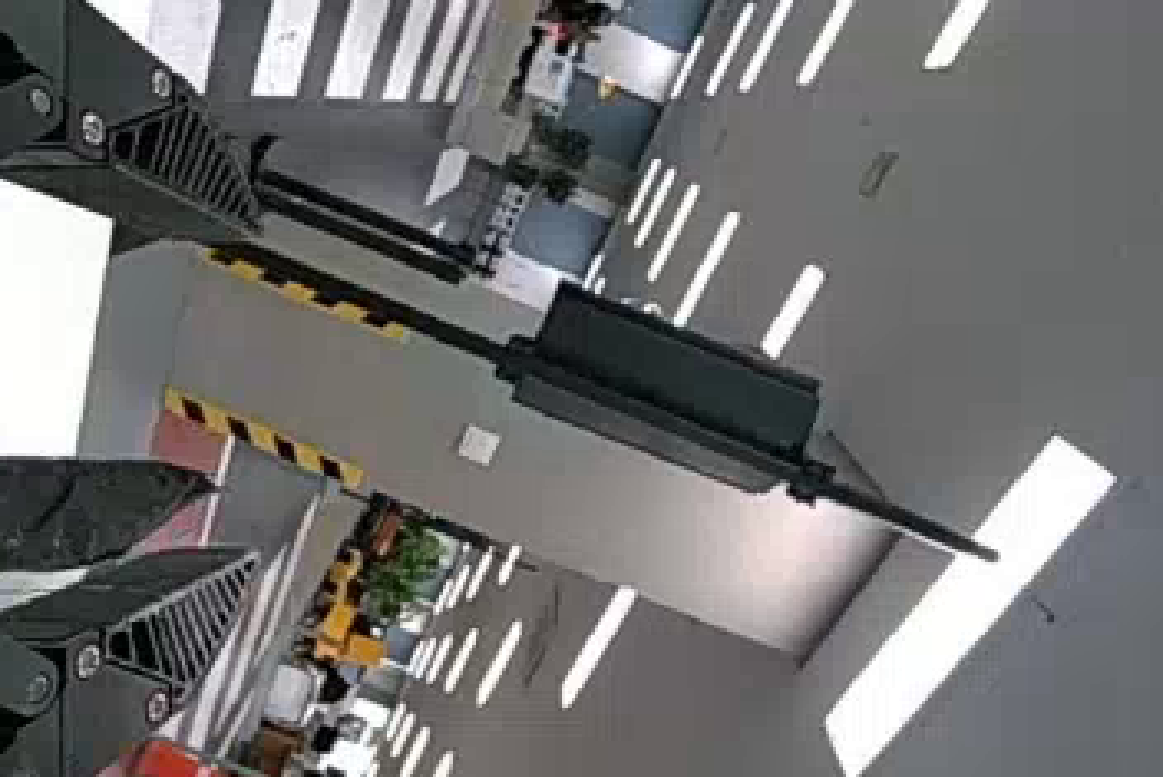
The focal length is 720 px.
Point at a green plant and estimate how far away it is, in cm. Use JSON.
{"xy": [391, 580], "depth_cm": 1001.5}
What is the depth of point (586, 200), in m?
13.16
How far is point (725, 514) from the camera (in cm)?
259.1
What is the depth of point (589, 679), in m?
5.16
